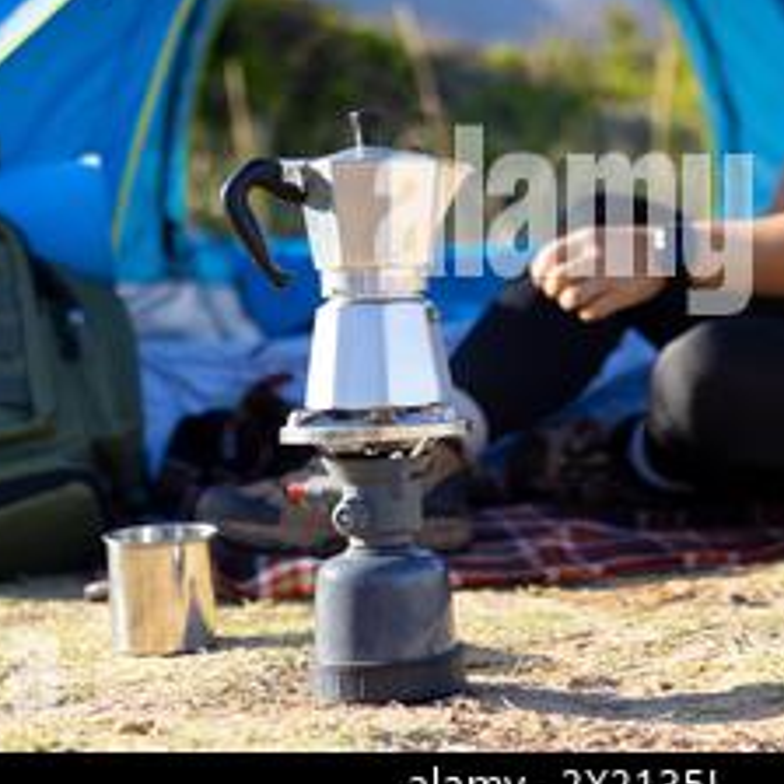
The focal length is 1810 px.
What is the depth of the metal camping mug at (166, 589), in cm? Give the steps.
Endpoints: (159, 522), (159, 656)
Actual size ≈ 13.2 cm
Size in the image = 656 - 522 = 134 px
Distance = focal length * actual size / size in the image = 1810 * 13.2 / 134 = 178.3 cm
